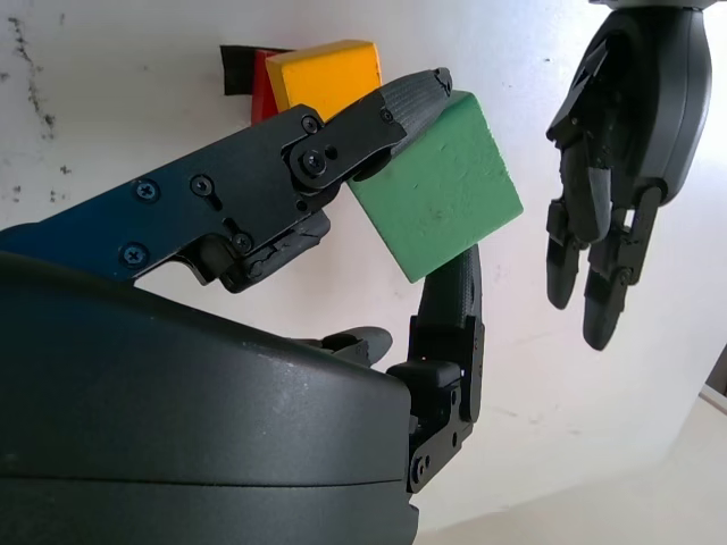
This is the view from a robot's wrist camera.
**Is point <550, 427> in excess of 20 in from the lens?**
yes

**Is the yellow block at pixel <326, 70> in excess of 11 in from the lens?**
no

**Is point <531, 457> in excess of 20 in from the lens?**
yes

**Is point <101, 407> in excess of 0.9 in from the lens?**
yes

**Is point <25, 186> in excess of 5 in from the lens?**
yes

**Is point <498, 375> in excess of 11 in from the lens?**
yes

